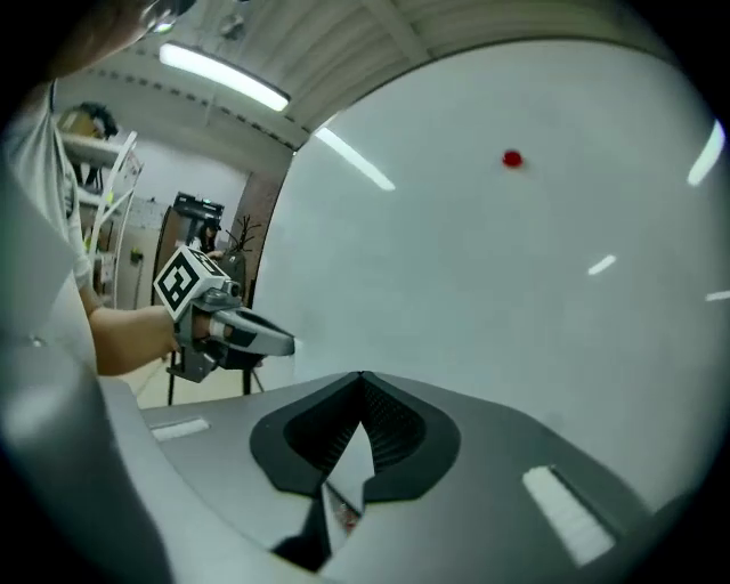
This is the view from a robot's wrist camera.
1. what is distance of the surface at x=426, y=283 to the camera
15.2 cm, roughly.
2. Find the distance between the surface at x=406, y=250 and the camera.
Close to 17.1 cm.
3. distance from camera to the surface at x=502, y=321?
Looks like 10.3 cm.
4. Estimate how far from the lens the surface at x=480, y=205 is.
I'd say 12.4 cm.
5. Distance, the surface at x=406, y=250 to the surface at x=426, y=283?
4.2 cm or so.
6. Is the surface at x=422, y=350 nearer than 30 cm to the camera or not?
Yep
